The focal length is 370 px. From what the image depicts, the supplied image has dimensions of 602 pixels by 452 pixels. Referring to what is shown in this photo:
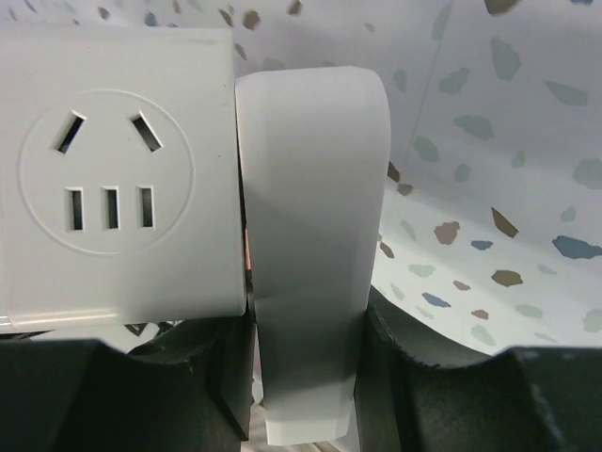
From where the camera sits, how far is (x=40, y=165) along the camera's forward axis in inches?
2.86

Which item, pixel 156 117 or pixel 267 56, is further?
pixel 267 56

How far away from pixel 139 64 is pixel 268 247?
1.83 inches

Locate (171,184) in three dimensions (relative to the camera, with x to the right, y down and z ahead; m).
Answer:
(-0.027, -0.010, 0.074)

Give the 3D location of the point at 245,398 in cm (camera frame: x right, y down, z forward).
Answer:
(-1.9, 5.0, 11.0)

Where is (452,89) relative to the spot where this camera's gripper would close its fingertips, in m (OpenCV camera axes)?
(0.061, -0.076, 0.001)

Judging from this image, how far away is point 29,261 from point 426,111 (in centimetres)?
15.4

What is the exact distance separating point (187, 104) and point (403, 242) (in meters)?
0.183

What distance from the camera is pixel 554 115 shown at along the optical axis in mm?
133

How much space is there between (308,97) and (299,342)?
63 mm

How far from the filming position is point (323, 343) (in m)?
0.102

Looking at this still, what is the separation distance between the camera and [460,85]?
14.8cm

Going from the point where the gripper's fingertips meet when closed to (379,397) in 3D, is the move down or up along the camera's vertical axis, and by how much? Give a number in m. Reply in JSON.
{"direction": "down", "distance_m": 0.021}

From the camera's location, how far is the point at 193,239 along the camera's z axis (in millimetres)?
75

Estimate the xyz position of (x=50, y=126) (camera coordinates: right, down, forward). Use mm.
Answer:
(-52, -21, 73)

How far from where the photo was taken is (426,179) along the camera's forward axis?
189 millimetres

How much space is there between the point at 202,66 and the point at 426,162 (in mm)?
133

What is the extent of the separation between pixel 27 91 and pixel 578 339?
9.80 inches

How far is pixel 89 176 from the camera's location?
0.073 m

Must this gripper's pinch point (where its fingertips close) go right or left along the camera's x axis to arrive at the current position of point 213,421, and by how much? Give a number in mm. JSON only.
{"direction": "left", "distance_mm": 17}

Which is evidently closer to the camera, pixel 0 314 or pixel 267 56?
pixel 0 314

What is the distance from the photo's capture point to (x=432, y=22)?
13.9 cm

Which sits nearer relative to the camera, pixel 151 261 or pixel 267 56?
pixel 151 261

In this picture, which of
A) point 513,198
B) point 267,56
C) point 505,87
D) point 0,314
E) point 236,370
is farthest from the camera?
point 267,56

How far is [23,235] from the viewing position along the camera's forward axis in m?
0.072

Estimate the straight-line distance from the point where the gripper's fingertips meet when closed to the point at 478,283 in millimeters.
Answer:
120

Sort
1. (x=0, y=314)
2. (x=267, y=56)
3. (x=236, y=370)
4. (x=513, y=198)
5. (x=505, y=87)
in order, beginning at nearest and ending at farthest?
(x=0, y=314) → (x=236, y=370) → (x=505, y=87) → (x=513, y=198) → (x=267, y=56)
